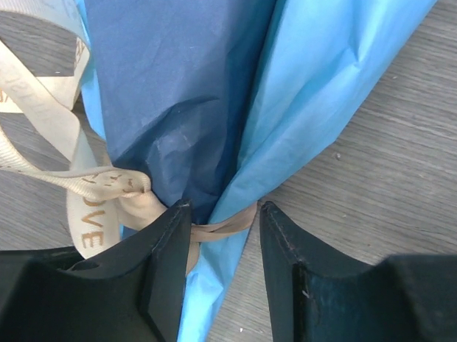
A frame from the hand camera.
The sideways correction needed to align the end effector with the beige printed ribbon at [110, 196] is 5 cm to the left.
